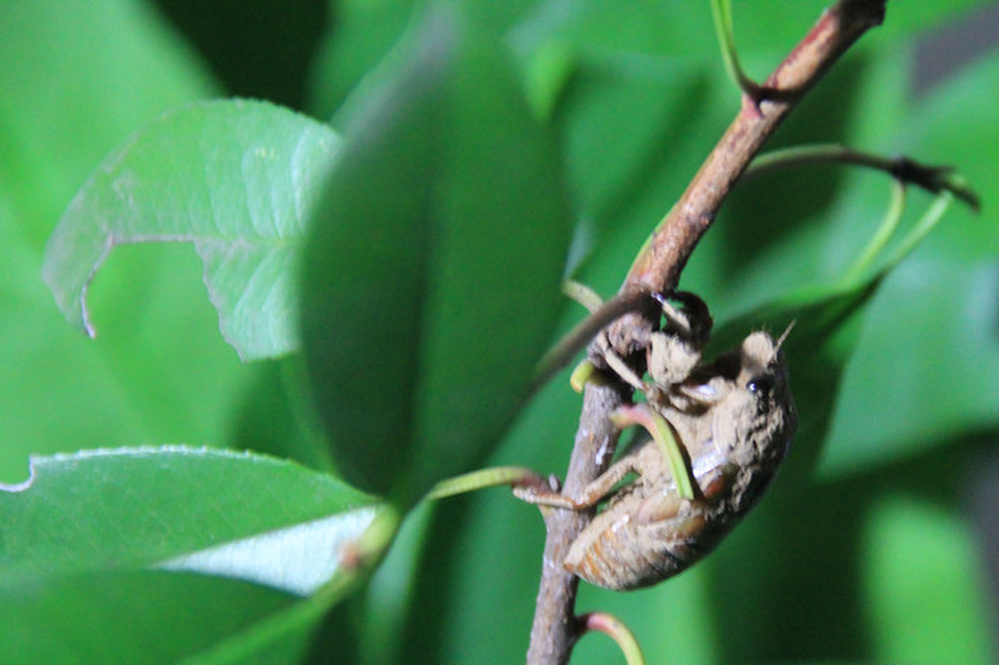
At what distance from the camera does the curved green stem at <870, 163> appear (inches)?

4.4 inches.

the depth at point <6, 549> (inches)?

3.6 inches.

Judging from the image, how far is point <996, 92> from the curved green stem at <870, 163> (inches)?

2.8 inches.

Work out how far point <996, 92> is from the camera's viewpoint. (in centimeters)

17.3 centimeters.

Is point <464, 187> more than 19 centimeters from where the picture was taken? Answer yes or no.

No.

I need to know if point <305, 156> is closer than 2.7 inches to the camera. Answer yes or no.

No.

